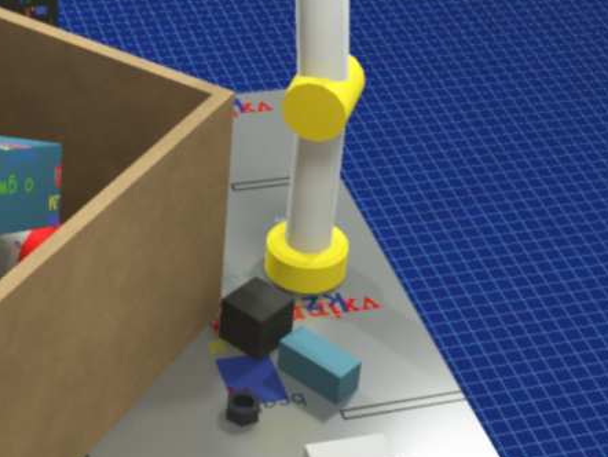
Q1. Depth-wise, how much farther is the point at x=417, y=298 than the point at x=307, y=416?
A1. Approx. 1.40 m.

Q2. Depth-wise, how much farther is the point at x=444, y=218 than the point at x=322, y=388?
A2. Approx. 1.57 m.

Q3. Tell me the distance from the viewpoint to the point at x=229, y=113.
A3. Approx. 1.29 m.

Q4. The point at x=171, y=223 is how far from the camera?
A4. Approx. 1.26 m.

